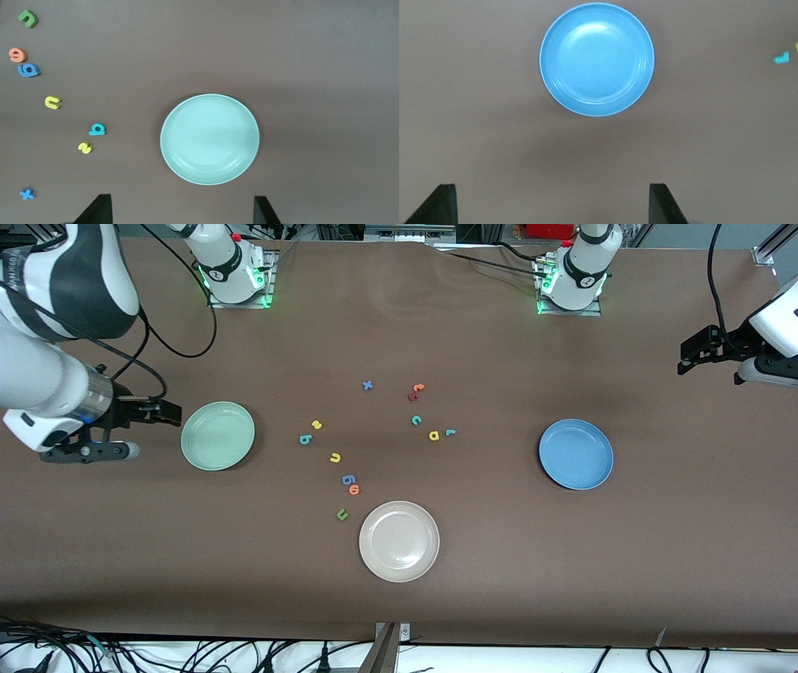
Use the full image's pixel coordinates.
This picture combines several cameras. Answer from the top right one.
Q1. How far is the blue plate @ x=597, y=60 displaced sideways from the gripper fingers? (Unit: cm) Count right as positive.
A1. +5

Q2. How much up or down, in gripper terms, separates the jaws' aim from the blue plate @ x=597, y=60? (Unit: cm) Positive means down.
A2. -4

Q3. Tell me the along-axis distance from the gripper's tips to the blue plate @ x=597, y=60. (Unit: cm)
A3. 42

